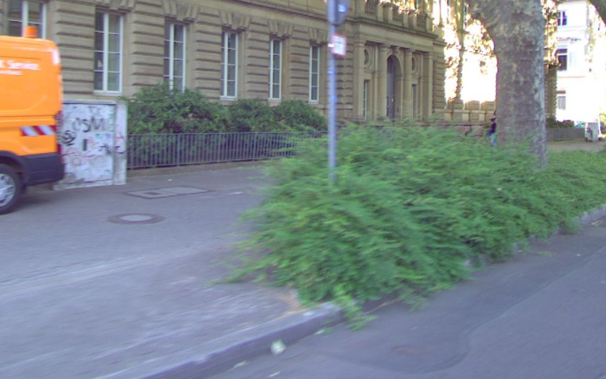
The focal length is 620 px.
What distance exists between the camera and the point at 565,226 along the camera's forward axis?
30.4ft

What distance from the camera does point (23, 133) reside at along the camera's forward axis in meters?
8.33

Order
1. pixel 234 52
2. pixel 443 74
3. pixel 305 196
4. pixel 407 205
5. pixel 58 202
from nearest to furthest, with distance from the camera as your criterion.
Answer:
pixel 305 196 → pixel 407 205 → pixel 58 202 → pixel 234 52 → pixel 443 74

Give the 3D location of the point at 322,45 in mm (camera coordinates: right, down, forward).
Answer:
(778, -5599, 24933)

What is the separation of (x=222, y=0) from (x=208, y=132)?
5.46 m

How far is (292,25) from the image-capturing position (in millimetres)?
22747

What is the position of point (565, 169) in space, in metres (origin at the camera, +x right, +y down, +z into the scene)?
(4.11, -0.34, 10.50)

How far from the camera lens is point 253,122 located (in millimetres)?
18085

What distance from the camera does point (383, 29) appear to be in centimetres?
2642

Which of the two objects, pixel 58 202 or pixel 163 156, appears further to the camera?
pixel 163 156

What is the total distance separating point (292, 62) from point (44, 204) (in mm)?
15140

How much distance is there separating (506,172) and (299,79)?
15.7 meters

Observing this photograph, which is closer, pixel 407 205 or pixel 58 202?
pixel 407 205

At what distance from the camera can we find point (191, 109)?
50.9ft

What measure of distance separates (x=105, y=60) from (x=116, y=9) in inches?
57.4

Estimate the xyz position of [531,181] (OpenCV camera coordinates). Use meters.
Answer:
(2.87, -0.12, 8.38)

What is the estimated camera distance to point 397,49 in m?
28.0

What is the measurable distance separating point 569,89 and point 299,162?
60.2 meters

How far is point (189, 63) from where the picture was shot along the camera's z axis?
19.0 metres

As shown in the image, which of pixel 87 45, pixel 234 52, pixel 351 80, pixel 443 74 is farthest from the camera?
pixel 443 74

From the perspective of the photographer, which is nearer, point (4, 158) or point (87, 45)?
point (4, 158)

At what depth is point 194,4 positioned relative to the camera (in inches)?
731

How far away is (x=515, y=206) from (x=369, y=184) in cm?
213
